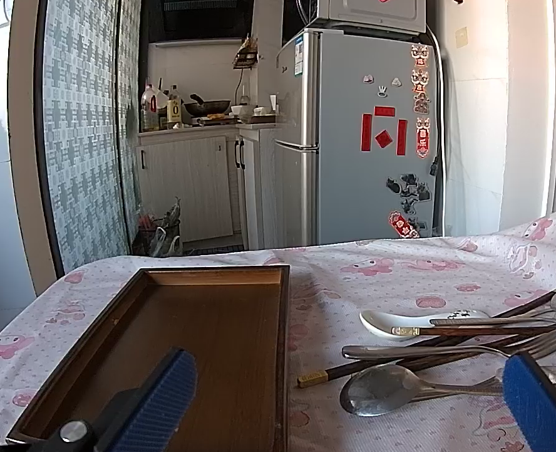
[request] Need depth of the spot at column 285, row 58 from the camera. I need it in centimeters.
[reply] About 106.0 cm
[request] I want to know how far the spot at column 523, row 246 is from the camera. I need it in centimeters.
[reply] About 41.9 cm
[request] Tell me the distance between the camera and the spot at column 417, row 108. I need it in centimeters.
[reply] About 96.6 cm
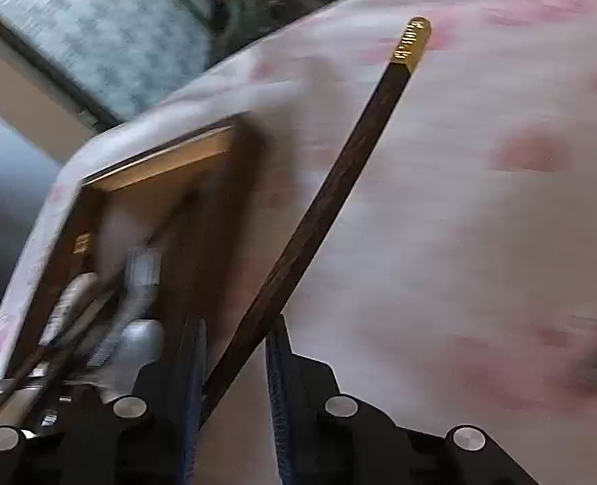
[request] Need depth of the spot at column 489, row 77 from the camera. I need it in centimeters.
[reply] About 18.4 cm
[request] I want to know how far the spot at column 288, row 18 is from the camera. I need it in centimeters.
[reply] About 156.6 cm
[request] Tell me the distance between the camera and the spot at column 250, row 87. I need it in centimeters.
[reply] About 29.0 cm
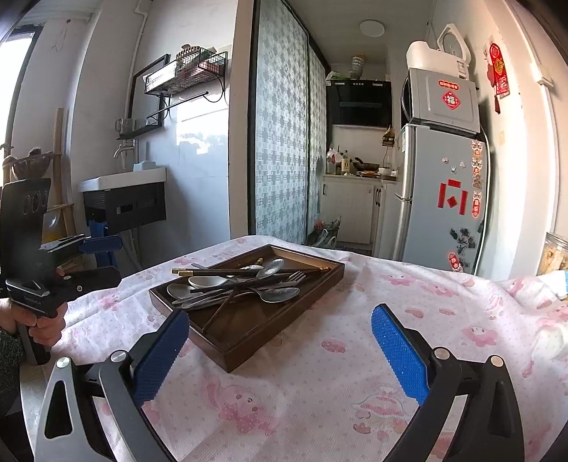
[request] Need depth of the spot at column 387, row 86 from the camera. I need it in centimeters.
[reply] About 185.9 cm
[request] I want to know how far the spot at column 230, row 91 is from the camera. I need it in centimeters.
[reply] About 73.1 cm
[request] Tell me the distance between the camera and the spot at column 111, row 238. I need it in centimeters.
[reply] About 21.6 cm
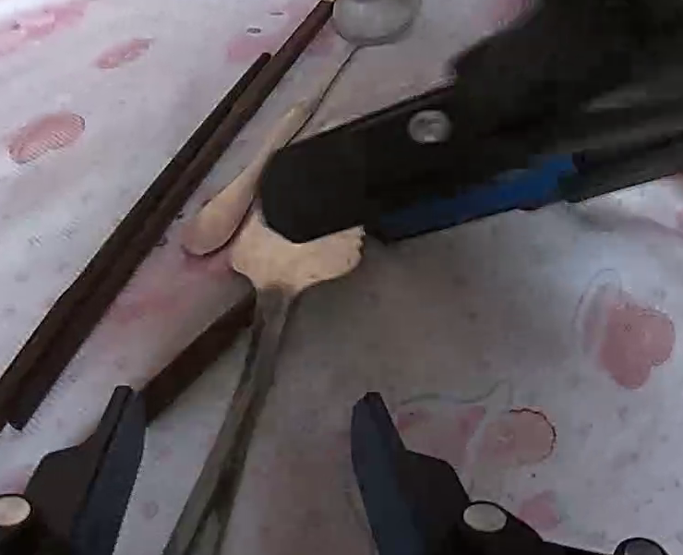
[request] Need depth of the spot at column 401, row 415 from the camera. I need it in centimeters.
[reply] About 13.2 cm
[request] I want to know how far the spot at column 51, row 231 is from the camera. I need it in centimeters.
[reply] About 16.0 cm
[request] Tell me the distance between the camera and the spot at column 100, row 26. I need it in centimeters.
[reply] About 24.3 cm
